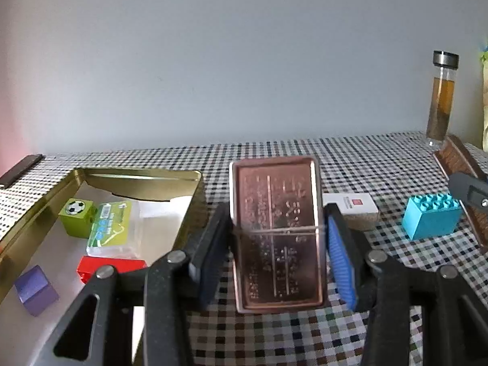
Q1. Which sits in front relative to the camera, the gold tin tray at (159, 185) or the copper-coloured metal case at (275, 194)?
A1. The copper-coloured metal case.

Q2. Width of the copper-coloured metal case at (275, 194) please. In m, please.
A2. 0.040 m.

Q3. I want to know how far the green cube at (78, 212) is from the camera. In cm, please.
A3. 19.0 cm.

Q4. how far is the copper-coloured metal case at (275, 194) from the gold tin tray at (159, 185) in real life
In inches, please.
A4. 8.4 in.

